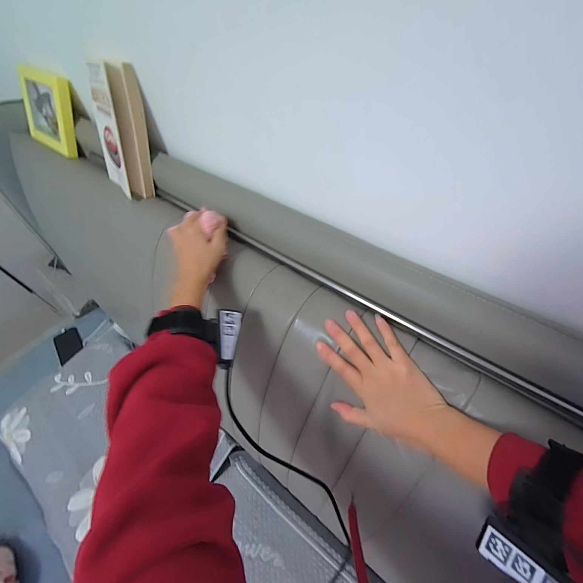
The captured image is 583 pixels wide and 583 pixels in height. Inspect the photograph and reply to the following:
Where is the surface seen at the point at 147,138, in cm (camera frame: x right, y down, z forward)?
(-25.8, -27.4, 50.2)

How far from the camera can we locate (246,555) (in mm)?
573

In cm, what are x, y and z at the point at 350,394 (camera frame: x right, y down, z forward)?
(7.3, 12.8, 35.0)

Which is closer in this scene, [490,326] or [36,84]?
[490,326]

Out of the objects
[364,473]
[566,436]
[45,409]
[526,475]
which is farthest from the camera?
[45,409]

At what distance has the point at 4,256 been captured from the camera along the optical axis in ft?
4.55

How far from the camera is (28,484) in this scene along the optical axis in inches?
28.69

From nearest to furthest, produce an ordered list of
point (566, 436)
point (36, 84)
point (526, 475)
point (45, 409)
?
1. point (526, 475)
2. point (566, 436)
3. point (36, 84)
4. point (45, 409)

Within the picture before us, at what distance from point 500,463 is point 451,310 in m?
0.15

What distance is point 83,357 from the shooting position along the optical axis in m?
0.88

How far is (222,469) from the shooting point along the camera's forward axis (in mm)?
691

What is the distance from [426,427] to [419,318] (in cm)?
11.8

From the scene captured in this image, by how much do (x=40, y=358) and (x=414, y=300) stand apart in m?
1.47

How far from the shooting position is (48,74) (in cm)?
58.6

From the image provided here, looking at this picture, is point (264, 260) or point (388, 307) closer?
point (388, 307)

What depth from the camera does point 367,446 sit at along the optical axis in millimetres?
356

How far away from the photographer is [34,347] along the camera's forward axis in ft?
3.85

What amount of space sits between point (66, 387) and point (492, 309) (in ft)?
3.44

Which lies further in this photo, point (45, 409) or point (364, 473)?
point (45, 409)

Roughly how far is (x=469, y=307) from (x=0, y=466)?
1617 mm

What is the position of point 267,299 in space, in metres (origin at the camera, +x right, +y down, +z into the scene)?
(-0.034, 0.011, 0.395)

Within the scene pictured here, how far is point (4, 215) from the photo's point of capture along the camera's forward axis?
1.37 m

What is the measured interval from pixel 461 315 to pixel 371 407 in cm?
14.5
